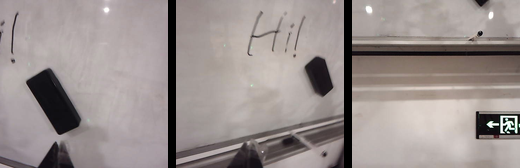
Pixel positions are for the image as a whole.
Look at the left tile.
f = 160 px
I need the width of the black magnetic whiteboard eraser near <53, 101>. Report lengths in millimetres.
53mm

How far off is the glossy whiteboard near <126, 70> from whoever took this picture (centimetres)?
28.0cm

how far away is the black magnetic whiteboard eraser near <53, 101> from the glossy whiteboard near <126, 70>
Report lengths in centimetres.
14.2cm

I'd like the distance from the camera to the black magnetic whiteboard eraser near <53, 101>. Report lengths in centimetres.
29.5cm

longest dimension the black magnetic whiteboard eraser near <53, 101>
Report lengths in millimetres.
122mm

